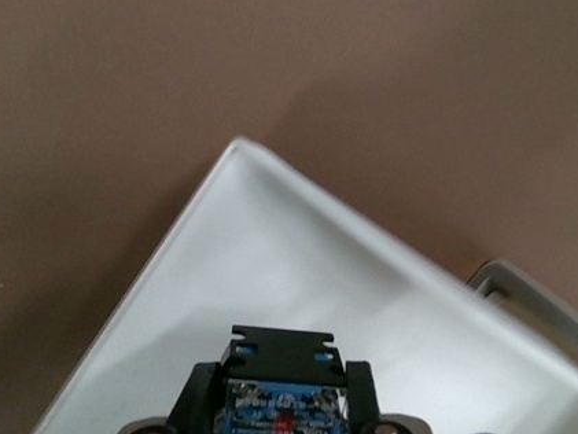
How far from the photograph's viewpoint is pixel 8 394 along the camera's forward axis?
317 millimetres

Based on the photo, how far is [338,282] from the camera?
0.226 metres

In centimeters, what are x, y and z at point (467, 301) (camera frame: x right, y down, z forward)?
(8.1, 3.8, 23.8)

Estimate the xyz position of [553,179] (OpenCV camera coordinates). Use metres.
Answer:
(0.162, -0.023, 0.314)

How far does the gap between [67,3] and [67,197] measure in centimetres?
9.7

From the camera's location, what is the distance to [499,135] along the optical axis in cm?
30.1

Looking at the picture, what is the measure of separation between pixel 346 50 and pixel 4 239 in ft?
0.678

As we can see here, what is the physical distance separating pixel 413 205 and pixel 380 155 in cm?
3.7

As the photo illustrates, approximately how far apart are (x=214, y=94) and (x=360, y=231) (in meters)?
0.111

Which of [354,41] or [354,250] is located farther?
[354,41]

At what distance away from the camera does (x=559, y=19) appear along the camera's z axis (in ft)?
0.926

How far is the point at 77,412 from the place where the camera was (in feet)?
0.757

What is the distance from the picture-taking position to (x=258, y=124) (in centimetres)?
28.4

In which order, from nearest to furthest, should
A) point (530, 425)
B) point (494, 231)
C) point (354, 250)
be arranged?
1. point (354, 250)
2. point (530, 425)
3. point (494, 231)

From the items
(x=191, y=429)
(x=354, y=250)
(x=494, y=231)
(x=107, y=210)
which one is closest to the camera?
(x=191, y=429)

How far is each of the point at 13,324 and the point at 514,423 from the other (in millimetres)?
270

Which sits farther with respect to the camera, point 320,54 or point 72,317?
point 72,317

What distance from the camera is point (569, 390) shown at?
25.4 centimetres

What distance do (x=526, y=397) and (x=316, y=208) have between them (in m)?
0.142

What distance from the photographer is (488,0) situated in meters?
0.275

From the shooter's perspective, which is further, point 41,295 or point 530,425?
point 41,295

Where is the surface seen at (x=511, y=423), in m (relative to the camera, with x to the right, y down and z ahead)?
(0.109, 0.101, 0.256)

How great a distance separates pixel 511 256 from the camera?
328 mm
